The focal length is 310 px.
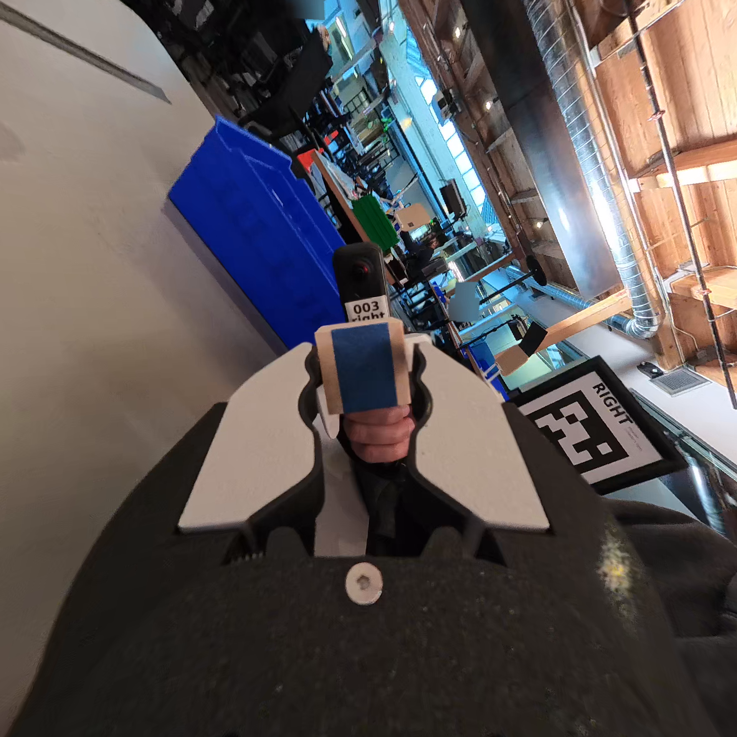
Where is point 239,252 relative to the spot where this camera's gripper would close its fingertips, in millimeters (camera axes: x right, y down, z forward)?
(-147, -124, 210)

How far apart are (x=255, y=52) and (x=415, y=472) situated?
4.01 meters

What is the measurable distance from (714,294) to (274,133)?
4.24 m

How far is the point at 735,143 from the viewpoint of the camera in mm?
2460

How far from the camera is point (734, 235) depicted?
2.92 metres

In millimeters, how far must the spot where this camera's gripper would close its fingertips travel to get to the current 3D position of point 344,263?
154

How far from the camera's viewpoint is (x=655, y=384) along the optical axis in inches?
157.18

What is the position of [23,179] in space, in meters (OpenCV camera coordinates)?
(-0.239, -0.131, 0.214)

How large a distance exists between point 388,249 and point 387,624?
1828mm

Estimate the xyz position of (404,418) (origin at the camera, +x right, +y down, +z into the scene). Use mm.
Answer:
(29, 41, 253)

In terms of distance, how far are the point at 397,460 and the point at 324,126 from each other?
6.13 meters

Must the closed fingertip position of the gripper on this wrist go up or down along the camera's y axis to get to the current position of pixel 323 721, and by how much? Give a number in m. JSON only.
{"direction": "down", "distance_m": 0.052}

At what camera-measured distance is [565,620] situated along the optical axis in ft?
0.15

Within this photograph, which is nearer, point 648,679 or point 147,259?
point 648,679

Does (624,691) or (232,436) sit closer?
(624,691)

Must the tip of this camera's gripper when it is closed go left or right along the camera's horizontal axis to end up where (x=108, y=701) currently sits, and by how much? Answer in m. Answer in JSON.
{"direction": "left", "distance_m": 0.031}

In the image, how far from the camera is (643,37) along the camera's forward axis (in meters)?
2.61

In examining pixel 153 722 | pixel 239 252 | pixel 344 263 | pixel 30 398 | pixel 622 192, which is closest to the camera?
pixel 153 722

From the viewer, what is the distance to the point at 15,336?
168 mm

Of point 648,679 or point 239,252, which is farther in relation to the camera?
point 239,252

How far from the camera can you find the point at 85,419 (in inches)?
6.95

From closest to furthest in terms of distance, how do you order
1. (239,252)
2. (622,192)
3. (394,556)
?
(239,252)
(394,556)
(622,192)

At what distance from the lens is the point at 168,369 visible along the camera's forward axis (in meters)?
0.24

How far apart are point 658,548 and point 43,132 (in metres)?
0.70

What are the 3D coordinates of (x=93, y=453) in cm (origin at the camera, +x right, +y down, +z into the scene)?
(-15.3, 4.7, 17.2)

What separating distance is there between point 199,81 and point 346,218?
93.03 inches

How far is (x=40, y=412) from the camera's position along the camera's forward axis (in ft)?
0.53
